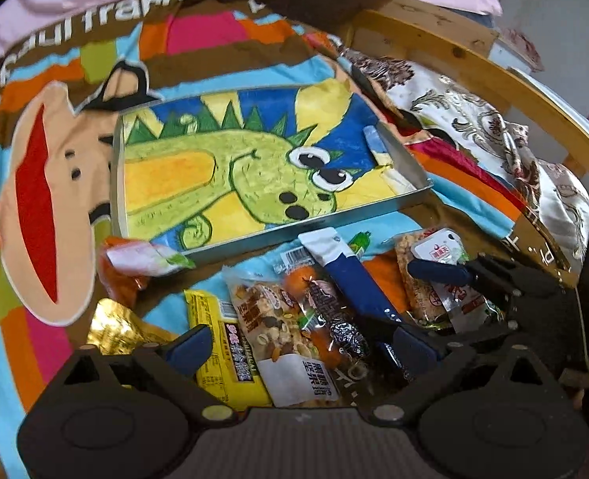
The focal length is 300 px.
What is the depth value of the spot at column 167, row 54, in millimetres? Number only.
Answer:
368
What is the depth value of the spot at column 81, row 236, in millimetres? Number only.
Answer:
241
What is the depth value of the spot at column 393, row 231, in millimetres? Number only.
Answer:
314
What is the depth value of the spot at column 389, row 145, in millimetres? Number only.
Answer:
379
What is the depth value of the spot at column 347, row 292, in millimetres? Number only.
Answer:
238
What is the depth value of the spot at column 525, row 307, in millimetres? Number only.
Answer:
152
